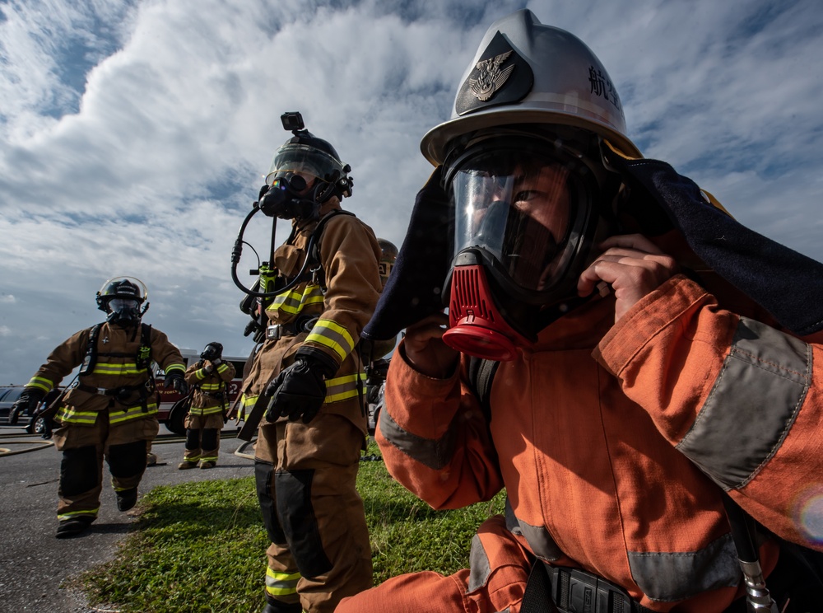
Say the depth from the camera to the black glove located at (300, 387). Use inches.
70.2in.

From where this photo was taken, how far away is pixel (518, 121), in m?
1.194m.

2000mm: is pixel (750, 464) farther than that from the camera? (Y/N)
N.

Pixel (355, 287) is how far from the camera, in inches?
83.3in.

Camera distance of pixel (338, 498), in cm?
190.5cm.

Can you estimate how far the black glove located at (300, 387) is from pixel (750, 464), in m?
1.266m.

